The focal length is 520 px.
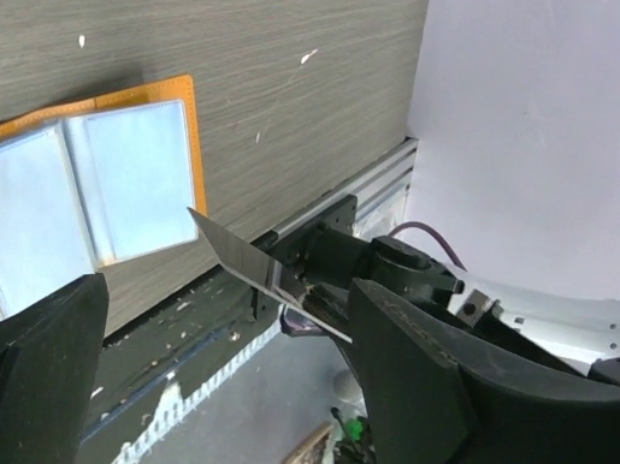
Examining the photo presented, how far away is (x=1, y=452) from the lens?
0.252 feet

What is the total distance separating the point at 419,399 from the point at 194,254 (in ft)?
1.034

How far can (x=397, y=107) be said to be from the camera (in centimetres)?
67.8

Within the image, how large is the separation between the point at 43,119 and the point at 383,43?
1.399 feet

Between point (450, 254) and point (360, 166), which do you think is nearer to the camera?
point (360, 166)

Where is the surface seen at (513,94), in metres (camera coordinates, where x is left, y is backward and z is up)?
(-0.252, -0.690, 0.174)

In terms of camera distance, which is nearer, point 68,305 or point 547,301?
point 68,305

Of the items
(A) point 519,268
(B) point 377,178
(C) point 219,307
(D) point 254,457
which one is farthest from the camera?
(A) point 519,268

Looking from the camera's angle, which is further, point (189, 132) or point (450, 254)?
point (450, 254)

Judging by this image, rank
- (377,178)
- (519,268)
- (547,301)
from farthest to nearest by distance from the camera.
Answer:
(519,268), (377,178), (547,301)

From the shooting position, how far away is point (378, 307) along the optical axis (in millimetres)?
121

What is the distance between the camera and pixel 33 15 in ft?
0.720

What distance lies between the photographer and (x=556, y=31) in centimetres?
64.0

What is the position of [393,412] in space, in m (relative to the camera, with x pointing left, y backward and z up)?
(-0.017, -0.112, -0.038)

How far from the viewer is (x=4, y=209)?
0.734ft

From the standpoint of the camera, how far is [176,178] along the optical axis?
0.937 ft

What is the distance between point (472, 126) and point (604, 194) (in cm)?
17.6

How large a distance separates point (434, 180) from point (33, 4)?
0.652 meters

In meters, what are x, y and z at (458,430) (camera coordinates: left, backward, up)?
(-0.021, -0.081, -0.029)

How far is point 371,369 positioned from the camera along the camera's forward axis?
0.417 ft

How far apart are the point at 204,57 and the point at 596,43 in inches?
19.58

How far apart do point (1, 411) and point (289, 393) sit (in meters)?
0.610

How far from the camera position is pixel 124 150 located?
0.861 feet
